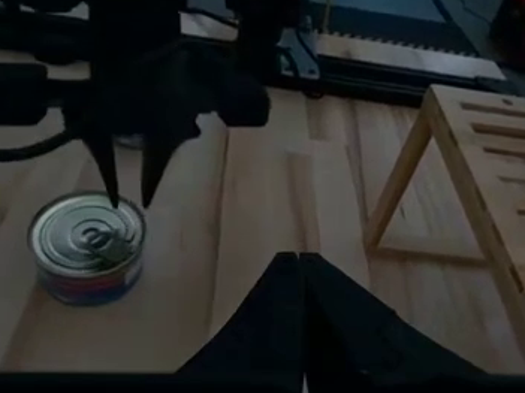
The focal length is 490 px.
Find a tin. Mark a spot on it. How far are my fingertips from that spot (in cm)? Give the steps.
Where the fingertips would meet: pixel (300, 272), depth ≈ 10.9 cm
Tin: pixel (84, 242), depth ≈ 35.8 cm
Forward = object depth - fingertip depth = 35.8 - 10.9 = 24.9 cm
Right of the fingertips ≈ -13.5 cm
Down from the fingertips ≈ 2.1 cm
Distance = √(forward² + right² + down²) = √(24.9² + (-13.5)² + 2.1²) = 28.4 cm
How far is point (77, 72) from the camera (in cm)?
59.8
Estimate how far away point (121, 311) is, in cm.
36.5
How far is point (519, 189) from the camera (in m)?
0.281
